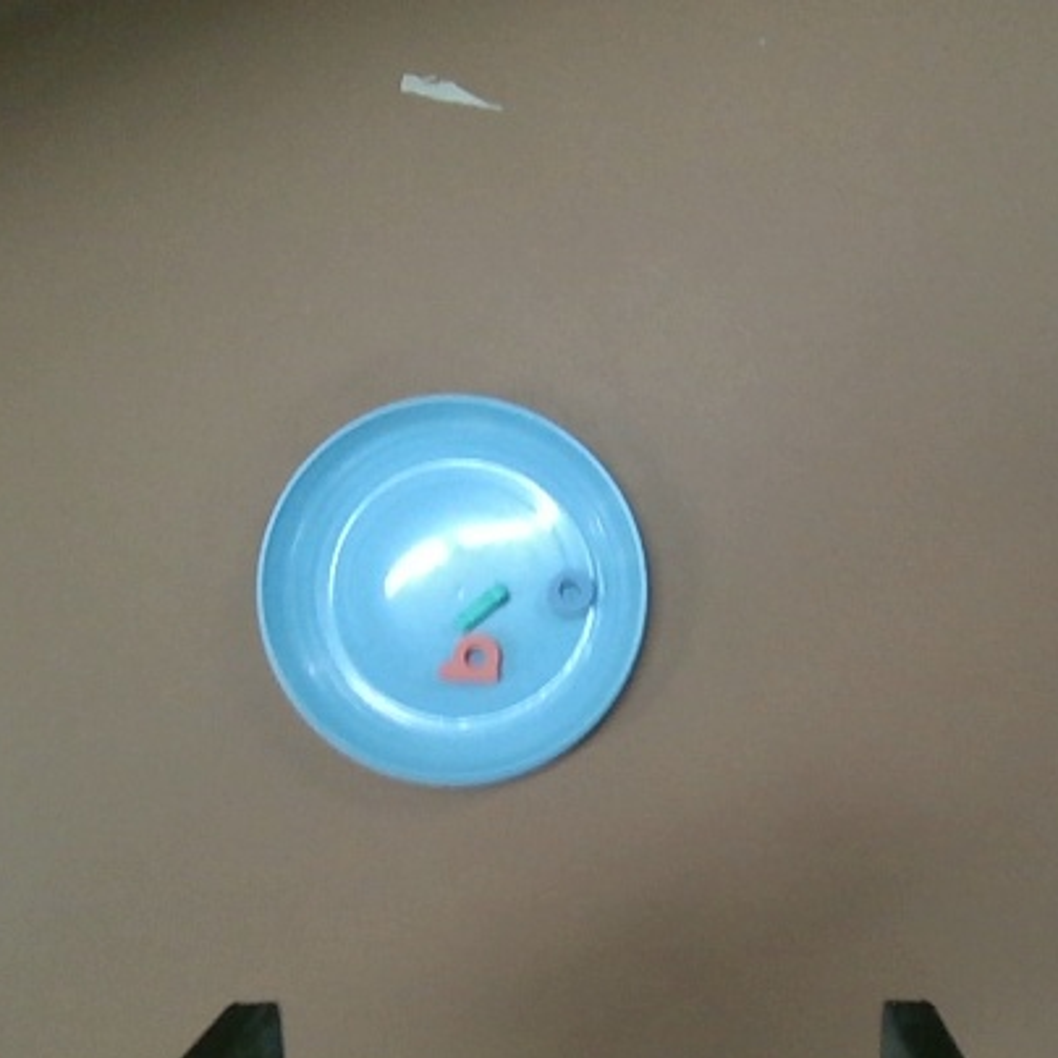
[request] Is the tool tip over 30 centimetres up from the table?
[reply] yes
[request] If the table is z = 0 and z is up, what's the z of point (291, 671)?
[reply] 1.6 centimetres
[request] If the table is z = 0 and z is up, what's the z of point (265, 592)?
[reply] 2.0 centimetres
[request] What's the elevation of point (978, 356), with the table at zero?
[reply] 0.0 centimetres
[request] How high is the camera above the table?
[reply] 54.3 centimetres
